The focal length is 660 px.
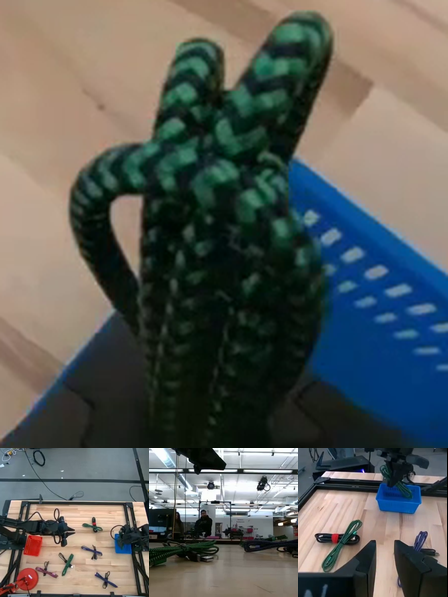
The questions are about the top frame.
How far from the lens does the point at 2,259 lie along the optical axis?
0.698 ft

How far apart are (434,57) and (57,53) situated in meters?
0.123

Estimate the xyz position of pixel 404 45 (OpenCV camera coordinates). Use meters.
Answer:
(0.056, -0.057, 0.220)

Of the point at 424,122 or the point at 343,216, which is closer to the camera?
the point at 343,216

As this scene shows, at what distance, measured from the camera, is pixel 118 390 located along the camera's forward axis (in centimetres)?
7.1

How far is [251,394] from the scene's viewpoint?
0.234 ft

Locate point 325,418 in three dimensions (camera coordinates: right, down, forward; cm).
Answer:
(1.0, 2.0, 7.0)

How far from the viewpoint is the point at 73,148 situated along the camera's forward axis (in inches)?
8.54

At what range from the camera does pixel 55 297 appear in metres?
0.211

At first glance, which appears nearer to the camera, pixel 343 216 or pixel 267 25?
pixel 343 216

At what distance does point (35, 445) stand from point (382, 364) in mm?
159

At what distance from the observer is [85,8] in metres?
0.222

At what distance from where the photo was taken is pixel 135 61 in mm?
220

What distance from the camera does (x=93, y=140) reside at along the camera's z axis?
0.712 feet

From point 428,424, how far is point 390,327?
3.2 centimetres

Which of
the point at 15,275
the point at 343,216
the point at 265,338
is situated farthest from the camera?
the point at 15,275

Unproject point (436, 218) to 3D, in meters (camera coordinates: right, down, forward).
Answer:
(0.063, -0.002, 0.214)

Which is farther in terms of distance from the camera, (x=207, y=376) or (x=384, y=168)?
(x=384, y=168)

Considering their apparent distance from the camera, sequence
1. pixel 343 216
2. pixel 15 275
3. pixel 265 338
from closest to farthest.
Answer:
pixel 265 338 → pixel 343 216 → pixel 15 275

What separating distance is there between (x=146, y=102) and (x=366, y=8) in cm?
7.7

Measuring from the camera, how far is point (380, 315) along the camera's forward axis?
0.199 metres

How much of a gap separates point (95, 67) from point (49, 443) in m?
0.179

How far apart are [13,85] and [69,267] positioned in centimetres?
6.7
